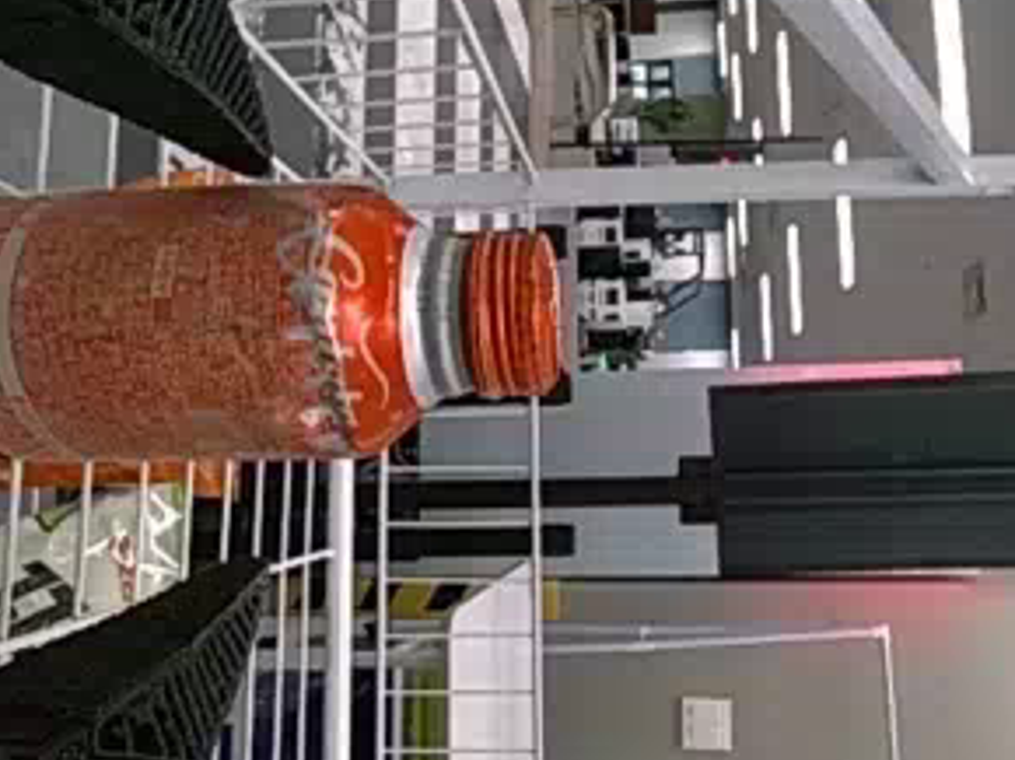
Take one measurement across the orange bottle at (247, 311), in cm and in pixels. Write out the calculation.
Physical span ≈ 6.0 cm
Edges: (245, 186), (251, 453)
Span in the image = √((251 − 245)² + (453 − 186)²) = 267 px
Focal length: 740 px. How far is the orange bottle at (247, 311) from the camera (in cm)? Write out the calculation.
Distance = focal length × physical span ÷ span in the image = 740 × 6.0 ÷ 267 = 16.6 cm
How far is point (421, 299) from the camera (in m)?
0.160
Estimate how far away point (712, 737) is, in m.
1.788
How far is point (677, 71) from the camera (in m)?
8.186
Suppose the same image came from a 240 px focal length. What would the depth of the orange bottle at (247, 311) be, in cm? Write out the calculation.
Distance = focal length × physical span ÷ span in the image = 240 × 6.0 ÷ 267 = 5.4 cm
